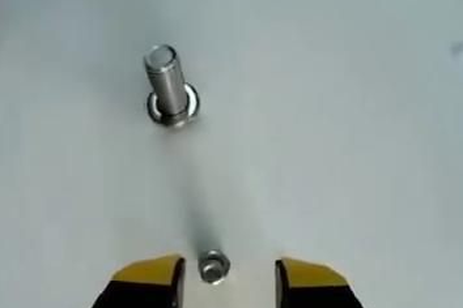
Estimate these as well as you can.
Check whether the width of the small upright bolt at [211, 266] is under 0.9 cm.

No.

